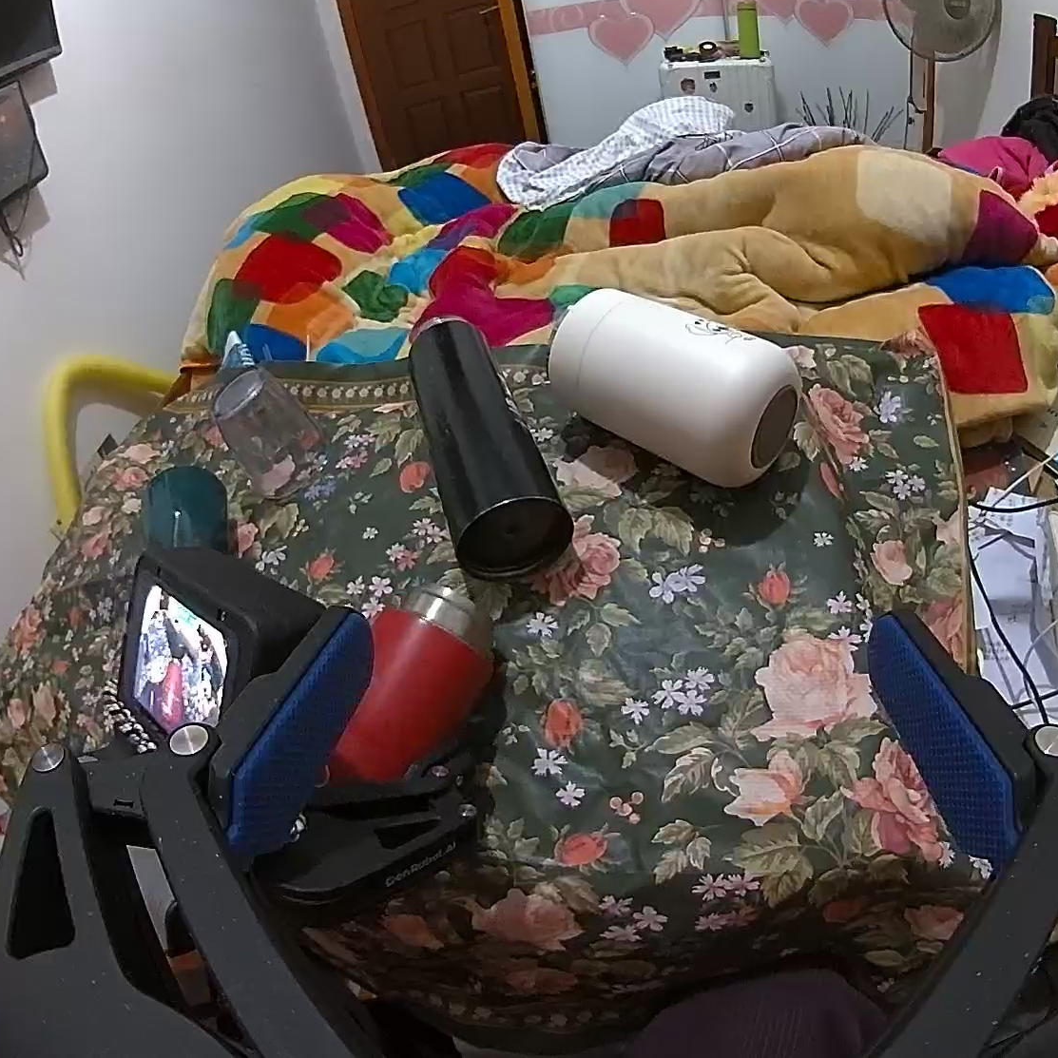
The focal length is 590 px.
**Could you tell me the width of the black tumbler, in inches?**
2.1 inches.

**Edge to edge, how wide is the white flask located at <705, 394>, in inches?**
2.9 inches.

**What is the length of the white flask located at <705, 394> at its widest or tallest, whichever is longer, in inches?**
5.5 inches.

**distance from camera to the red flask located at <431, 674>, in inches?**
8.7 inches.

